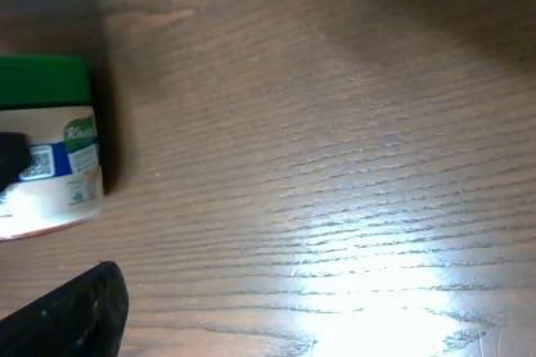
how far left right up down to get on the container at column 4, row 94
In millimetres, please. left by 142, up by 13
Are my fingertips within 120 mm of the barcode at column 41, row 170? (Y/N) N.
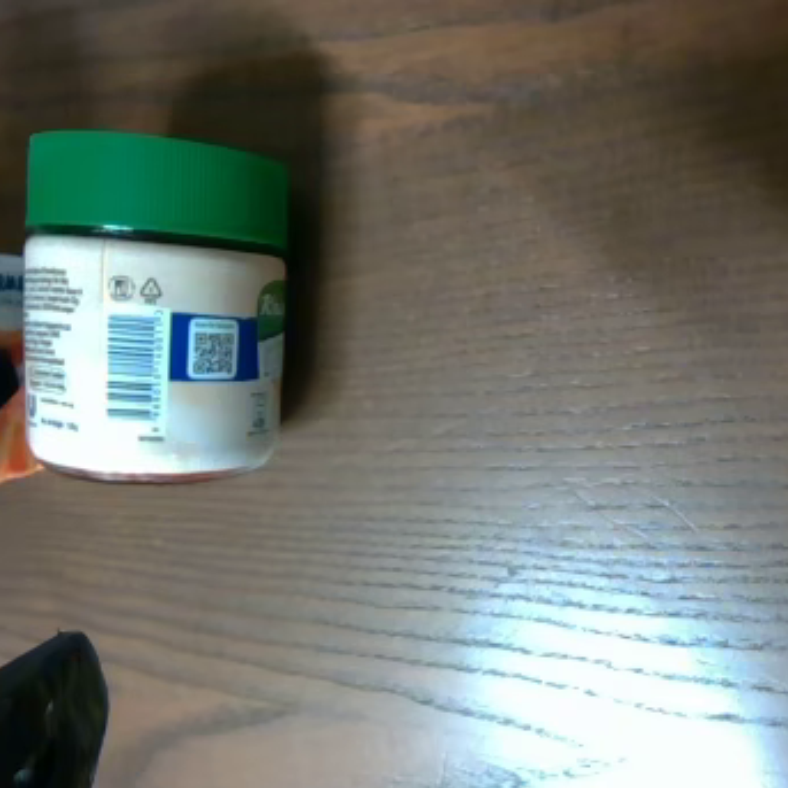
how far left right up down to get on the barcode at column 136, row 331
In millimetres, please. left by 77, up by 15
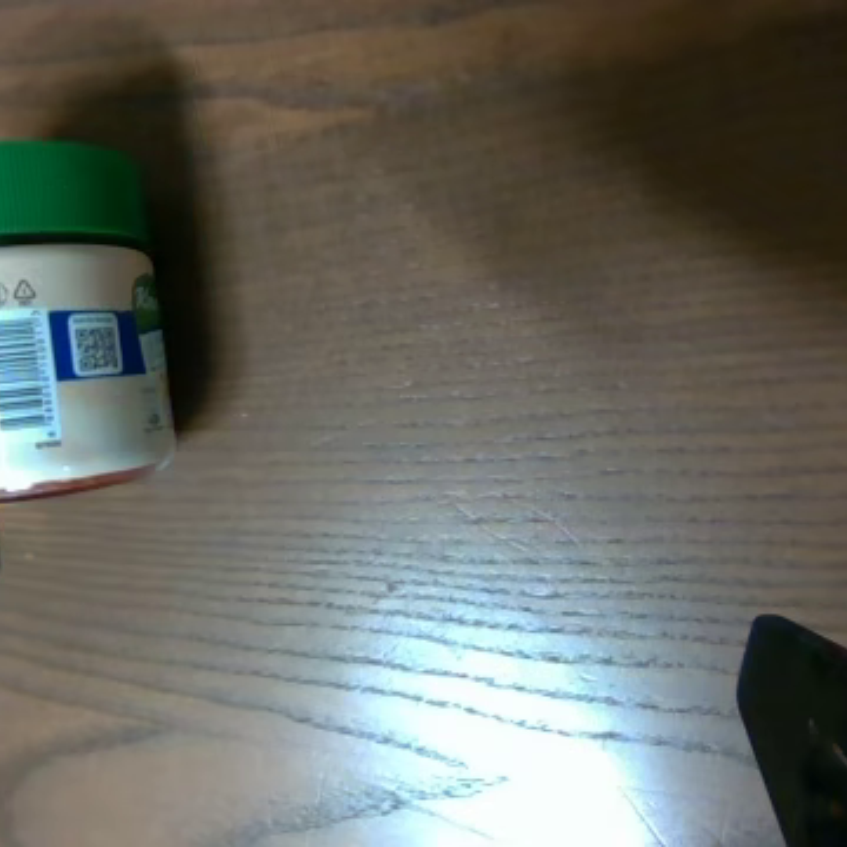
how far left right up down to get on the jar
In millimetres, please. left by 75, up by 26
